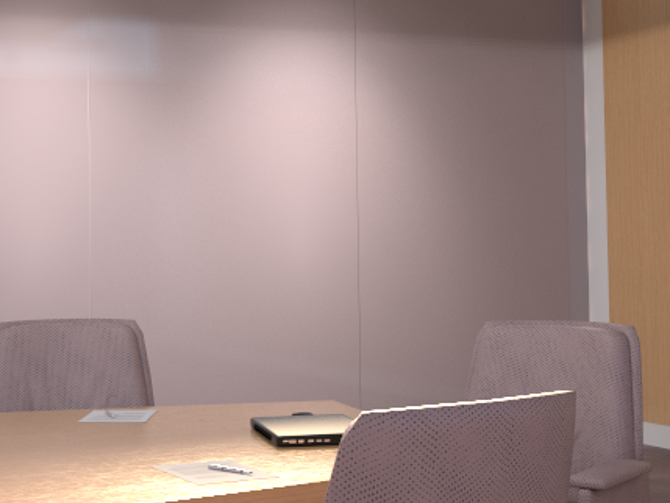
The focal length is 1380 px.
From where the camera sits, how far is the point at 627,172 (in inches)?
320

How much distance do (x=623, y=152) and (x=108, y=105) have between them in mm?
3031

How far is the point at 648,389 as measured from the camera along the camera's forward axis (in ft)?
26.3

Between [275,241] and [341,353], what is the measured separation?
29.1 inches

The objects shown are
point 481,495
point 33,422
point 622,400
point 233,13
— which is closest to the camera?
point 481,495

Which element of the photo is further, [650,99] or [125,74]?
[650,99]

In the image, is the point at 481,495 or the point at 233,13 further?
the point at 233,13

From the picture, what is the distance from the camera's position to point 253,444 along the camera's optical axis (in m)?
3.03

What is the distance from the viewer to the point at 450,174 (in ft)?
26.5

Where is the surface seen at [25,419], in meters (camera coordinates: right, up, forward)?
(-0.78, -0.42, 3.46)

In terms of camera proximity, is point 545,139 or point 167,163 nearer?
point 167,163

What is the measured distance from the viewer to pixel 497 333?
3.97m

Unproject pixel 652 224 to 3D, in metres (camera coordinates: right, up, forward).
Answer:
(1.78, 0.16, 7.94)

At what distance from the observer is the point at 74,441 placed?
308cm

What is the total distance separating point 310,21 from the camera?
766cm

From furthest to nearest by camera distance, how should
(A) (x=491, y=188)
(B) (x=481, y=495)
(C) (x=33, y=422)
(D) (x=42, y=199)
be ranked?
(A) (x=491, y=188)
(D) (x=42, y=199)
(C) (x=33, y=422)
(B) (x=481, y=495)

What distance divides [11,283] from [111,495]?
4673mm

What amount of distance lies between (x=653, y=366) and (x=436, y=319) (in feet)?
4.05

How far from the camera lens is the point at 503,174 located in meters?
8.22

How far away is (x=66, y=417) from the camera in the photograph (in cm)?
349

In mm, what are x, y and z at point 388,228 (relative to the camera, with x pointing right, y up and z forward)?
(298, 131, 7880)

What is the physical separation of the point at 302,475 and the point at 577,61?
622 cm

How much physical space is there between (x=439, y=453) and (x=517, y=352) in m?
1.94
